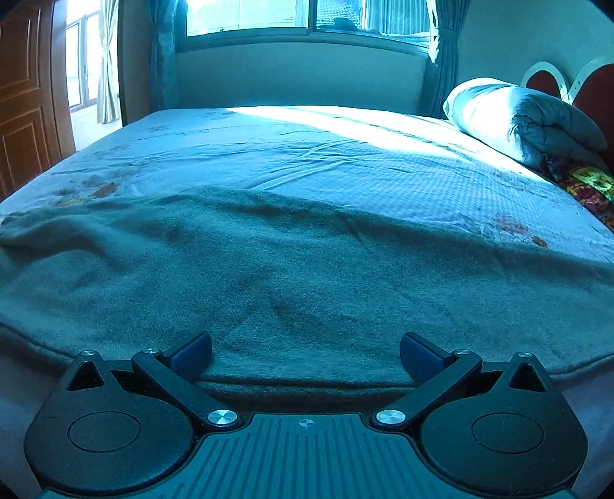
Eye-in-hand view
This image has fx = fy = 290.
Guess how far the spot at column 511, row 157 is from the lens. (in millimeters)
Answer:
About 663 millimetres from the camera.
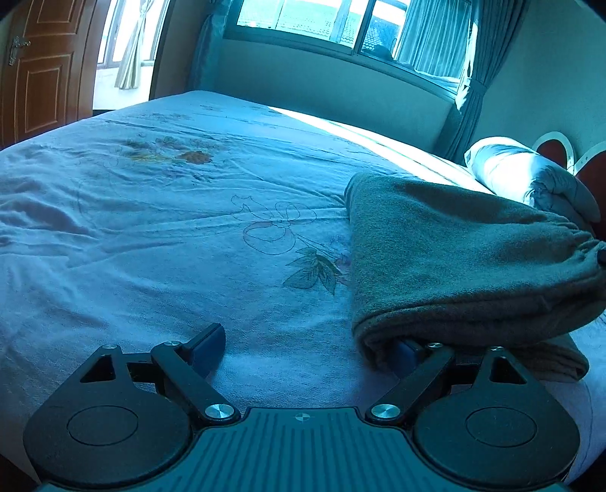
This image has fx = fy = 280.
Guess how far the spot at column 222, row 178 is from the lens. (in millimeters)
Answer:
About 344 millimetres from the camera.
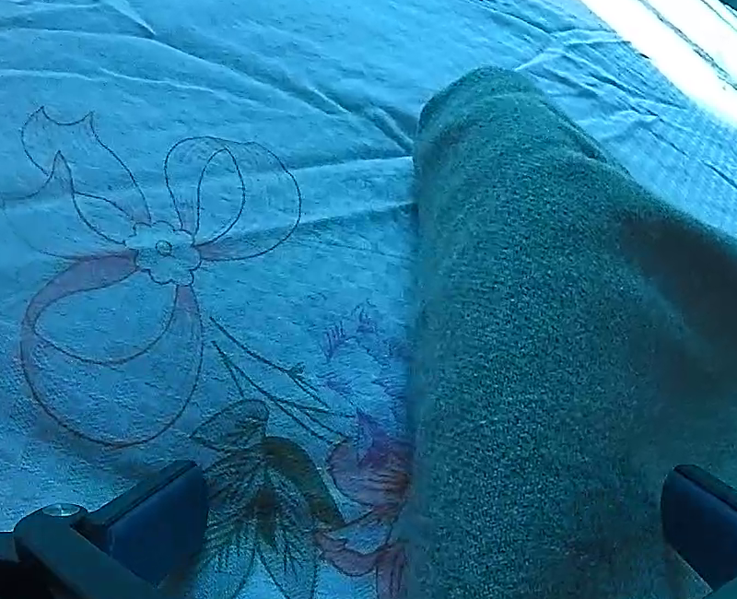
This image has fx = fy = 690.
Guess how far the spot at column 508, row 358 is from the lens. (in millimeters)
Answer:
About 145 millimetres from the camera.
